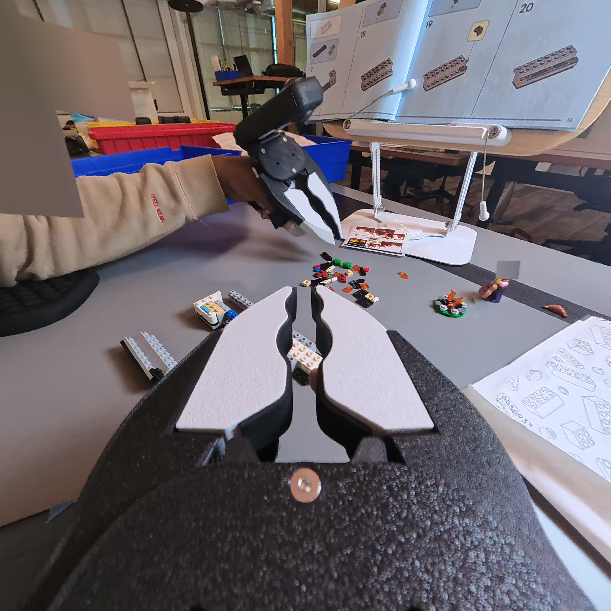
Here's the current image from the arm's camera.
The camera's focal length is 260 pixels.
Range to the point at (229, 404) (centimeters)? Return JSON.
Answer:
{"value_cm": 6.9}
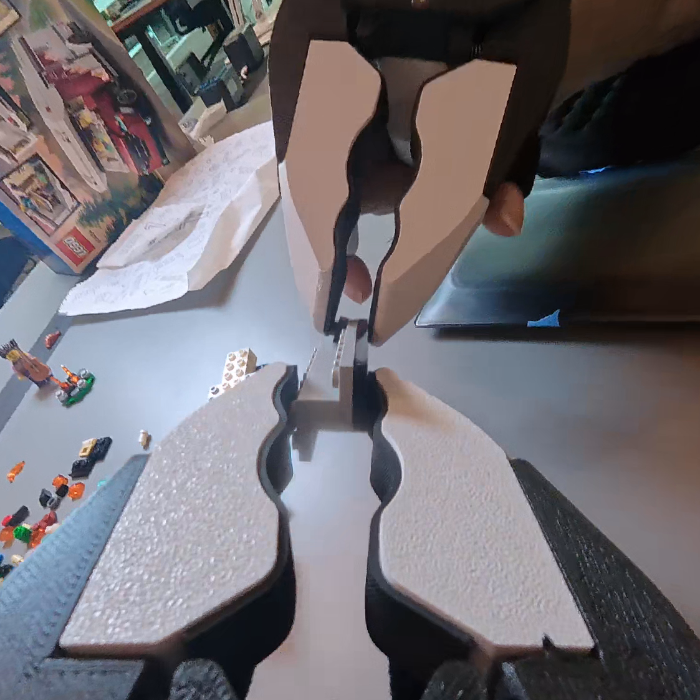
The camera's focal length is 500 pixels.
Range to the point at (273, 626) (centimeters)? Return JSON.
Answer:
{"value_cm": 6.8}
